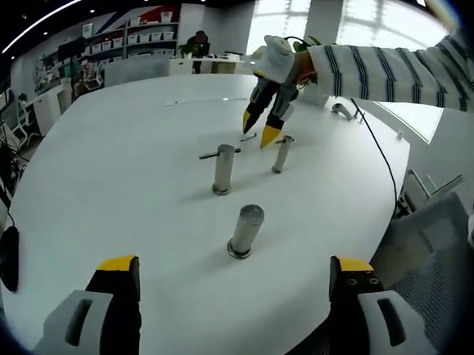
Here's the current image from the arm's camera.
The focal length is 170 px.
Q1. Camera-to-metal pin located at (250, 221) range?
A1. 12.7 cm

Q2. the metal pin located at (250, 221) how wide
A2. 1.8 cm

